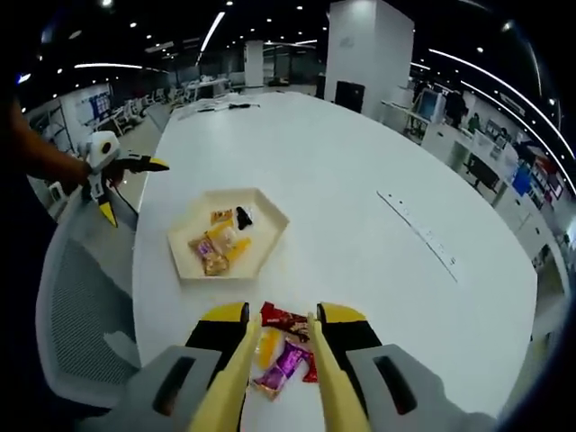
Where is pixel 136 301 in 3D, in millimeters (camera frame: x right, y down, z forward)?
(-252, 137, 229)

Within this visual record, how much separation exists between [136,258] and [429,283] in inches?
22.15

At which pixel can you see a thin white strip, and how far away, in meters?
[418, 235], 0.343 meters

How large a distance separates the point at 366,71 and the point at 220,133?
8.226ft

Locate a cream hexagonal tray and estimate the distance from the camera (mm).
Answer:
(185, 245), 310 mm

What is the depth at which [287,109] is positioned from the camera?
993 mm

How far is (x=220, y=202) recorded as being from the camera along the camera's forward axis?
0.380 meters

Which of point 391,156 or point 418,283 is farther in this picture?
point 391,156

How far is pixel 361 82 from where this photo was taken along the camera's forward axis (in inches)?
79.62

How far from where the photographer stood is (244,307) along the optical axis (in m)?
0.093

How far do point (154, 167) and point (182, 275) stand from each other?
23.6cm

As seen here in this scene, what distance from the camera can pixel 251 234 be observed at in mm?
332

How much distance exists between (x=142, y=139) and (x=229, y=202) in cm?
449.1

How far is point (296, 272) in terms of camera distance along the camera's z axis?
0.949 feet

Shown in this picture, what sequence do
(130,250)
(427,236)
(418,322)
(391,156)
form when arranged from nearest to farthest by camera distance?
1. (418,322)
2. (130,250)
3. (427,236)
4. (391,156)

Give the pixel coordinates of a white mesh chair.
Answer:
(81, 306)

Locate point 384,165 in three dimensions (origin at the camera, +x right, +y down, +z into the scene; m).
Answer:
(0.332, -0.185, 0.551)

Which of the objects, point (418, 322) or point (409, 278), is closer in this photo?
point (418, 322)

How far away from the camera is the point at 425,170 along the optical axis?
1.854ft

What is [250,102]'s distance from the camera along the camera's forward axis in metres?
1.155
